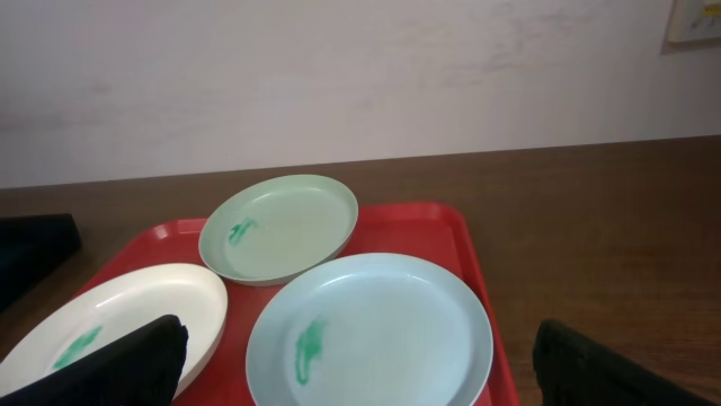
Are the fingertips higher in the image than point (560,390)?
yes

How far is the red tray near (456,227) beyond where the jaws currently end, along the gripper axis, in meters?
~0.281 m

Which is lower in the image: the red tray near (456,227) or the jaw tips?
the jaw tips

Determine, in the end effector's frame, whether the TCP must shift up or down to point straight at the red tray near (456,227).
down

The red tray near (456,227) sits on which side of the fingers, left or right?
right

